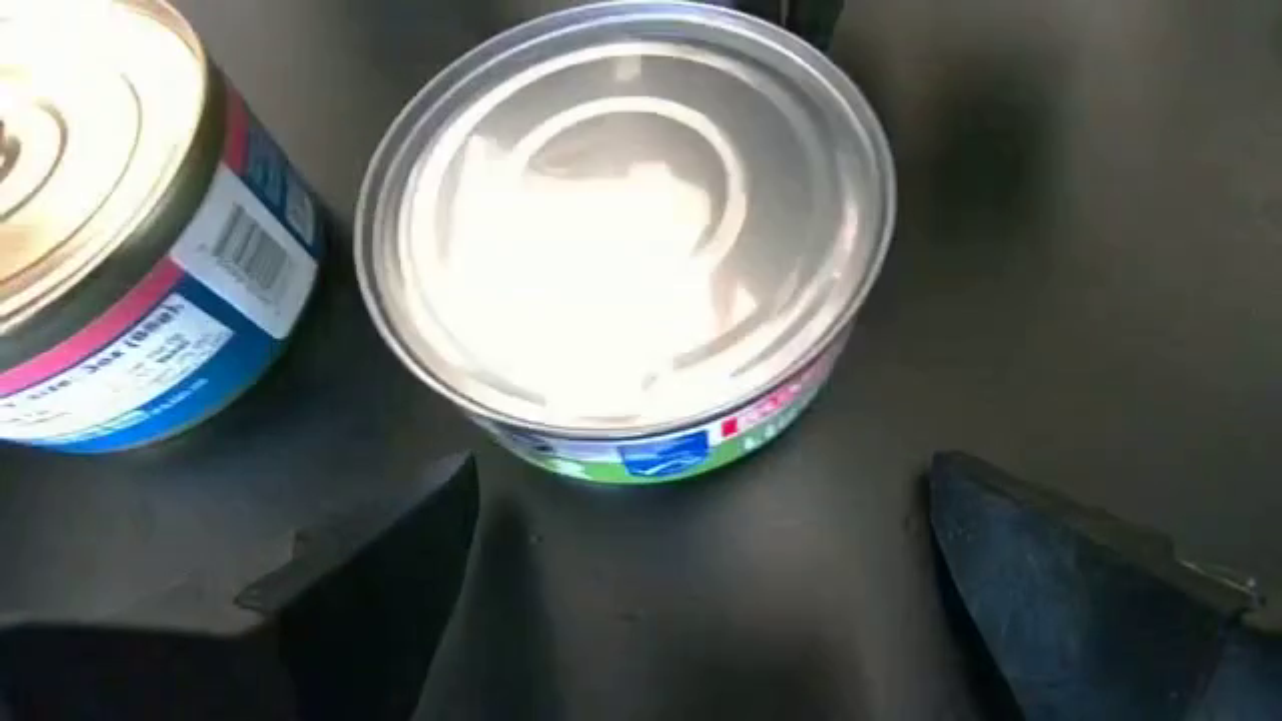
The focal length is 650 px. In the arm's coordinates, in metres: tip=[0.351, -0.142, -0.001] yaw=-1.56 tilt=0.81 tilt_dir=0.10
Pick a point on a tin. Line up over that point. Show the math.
Tin: pixel (623, 241)
Where the gripper would land: (706, 480)
Offset right in the picture ~ -0.011 m
Offset up in the picture ~ 0.026 m
Picture right, in the arm's axes = (cos(yaw), sin(yaw)) = (cos(-1.56), sin(-1.56)) = (0.011, -1.000)
Picture up, in the arm's axes = (-sin(yaw), cos(yaw)) = (1.000, 0.011)
Move = offset right * picture right + offset up * picture up = -0.011 * (0.011, -1.000) + 0.026 * (1.000, 0.011) = (0.026, 0.011) m
New position = tip + move = (0.351, -0.142) + (0.026, 0.011) = (0.377, -0.131) m
Length of the move = sqrt(0.026**2 + 0.011**2) = 0.028 m
Lined up already (within 0.02 m)? 0.028 >= 0.02, so no
